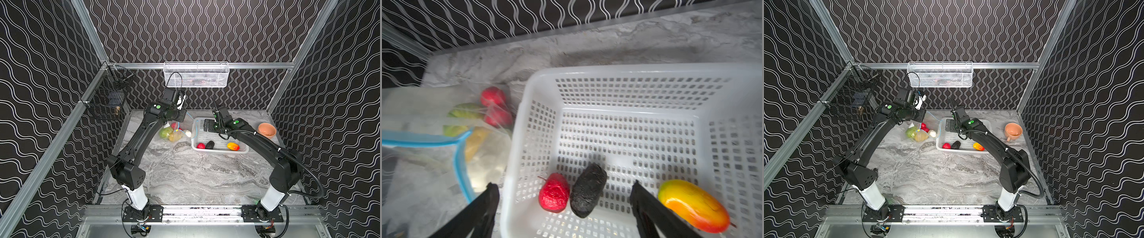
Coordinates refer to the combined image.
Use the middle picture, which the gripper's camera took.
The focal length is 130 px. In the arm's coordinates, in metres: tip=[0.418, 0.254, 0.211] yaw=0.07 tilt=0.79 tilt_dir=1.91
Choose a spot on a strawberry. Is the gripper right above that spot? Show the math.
Strawberry: pixel (553, 193)
Spot straight below the gripper: (586, 169)
Offset right in the picture ≈ -0.057 m
Offset up in the picture ≈ -0.035 m
Picture right, in the arm's axes = (cos(yaw), sin(yaw)) = (cos(0.07), sin(0.07)) = (0.998, 0.070)
Picture up, in the arm's axes = (-sin(yaw), cos(yaw)) = (-0.070, 0.998)
Move = offset right × picture right + offset up × picture up = -0.057 × (0.998, 0.070) + (-0.035) × (-0.070, 0.998) = (-0.054, -0.039) m
New position = tip + move = (0.418, 0.254) + (-0.054, -0.039) = (0.364, 0.215) m
Length of the move = √((-0.054)² + (-0.039)²) = 0.067 m
Lined up (within 0.02 m)? 0.067 ≥ 0.02, so no
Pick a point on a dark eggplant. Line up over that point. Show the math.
Dark eggplant: pixel (587, 189)
Spot straight below the gripper: (586, 169)
Offset right in the picture ≈ 0.000 m
Offset up in the picture ≈ -0.029 m
Picture right, in the arm's axes = (cos(yaw), sin(yaw)) = (cos(0.07), sin(0.07)) = (0.998, 0.070)
Picture up, in the arm's axes = (-sin(yaw), cos(yaw)) = (-0.070, 0.998)
Move = offset right × picture right + offset up × picture up = 0.000 × (0.998, 0.070) + (-0.029) × (-0.070, 0.998) = (0.002, -0.029) m
New position = tip + move = (0.418, 0.254) + (0.002, -0.029) = (0.420, 0.225) m
Length of the move = √(0.002² + (-0.029)²) = 0.029 m
Lined up before moving (within 0.02 m)? 0.029 ≥ 0.02, so no
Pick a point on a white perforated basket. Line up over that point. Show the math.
White perforated basket: pixel (628, 71)
Spot straight below the gripper: (586, 169)
Offset right in the picture ≈ 0.075 m
Offset up in the picture ≈ 0.133 m
Picture right, in the arm's axes = (cos(yaw), sin(yaw)) = (cos(0.07), sin(0.07)) = (0.998, 0.070)
Picture up, in the arm's axes = (-sin(yaw), cos(yaw)) = (-0.070, 0.998)
Move = offset right × picture right + offset up × picture up = 0.075 × (0.998, 0.070) + 0.133 × (-0.070, 0.998) = (0.066, 0.138) m
New position = tip + move = (0.418, 0.254) + (0.066, 0.138) = (0.484, 0.392) m
Length of the move = √(0.066² + 0.138²) = 0.153 m
Lined up before moving (within 0.02 m)? 0.153 ≥ 0.02, so no
